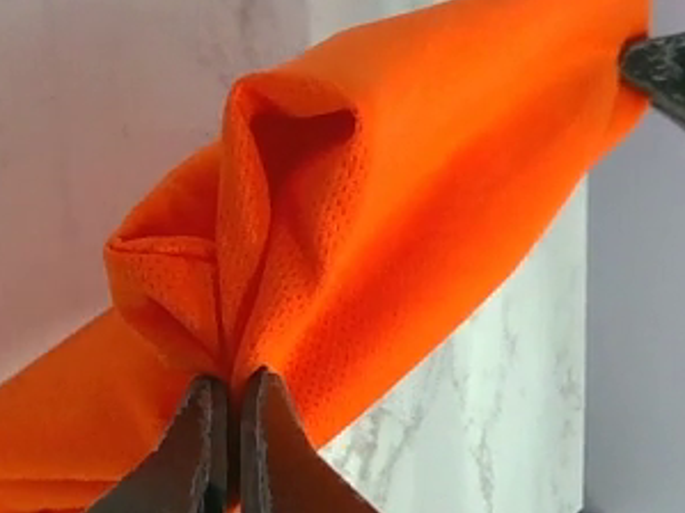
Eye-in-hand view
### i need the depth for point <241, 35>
35.6 cm.

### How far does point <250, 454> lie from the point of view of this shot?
10.6 cm.

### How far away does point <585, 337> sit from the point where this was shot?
80.2 cm.

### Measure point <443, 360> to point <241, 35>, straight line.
24.3 cm.

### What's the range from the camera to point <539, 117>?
26.6 cm.

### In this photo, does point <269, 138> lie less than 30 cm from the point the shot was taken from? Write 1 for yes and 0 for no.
1

